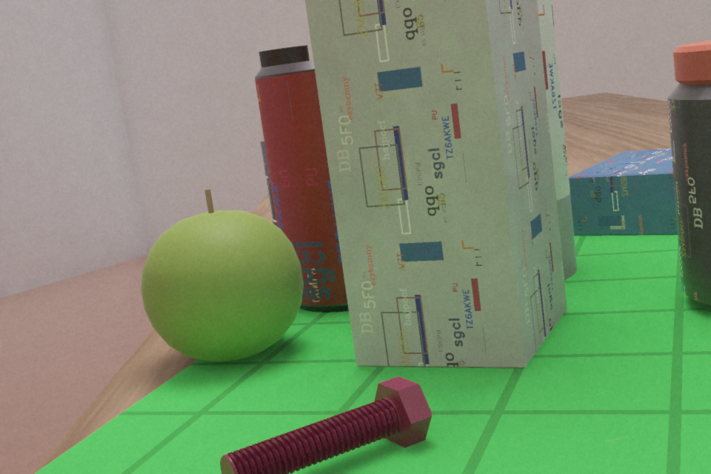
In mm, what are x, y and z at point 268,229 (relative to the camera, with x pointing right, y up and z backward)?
(-37, 3, -399)

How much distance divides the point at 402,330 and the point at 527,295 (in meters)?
0.05

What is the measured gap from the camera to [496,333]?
0.35 m

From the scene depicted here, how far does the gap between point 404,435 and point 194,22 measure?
388.9 cm

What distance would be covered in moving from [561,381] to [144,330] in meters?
2.92

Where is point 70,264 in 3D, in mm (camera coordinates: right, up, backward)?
(-1280, -121, -4261)

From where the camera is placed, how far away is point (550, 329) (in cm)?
38.6

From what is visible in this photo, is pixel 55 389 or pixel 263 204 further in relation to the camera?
pixel 55 389

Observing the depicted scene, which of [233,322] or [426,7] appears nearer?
[426,7]

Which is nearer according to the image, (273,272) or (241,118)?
(273,272)

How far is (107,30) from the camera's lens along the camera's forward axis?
14.391 ft

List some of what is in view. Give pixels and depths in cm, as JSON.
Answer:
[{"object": "bolt", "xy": [340, 433], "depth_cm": 28.2}]

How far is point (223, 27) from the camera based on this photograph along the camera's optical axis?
3.89 meters

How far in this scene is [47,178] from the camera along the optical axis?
13.665 ft

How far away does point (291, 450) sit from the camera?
0.895 feet

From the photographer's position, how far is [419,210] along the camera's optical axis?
0.35 metres

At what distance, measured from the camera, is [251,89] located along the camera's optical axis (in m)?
3.86
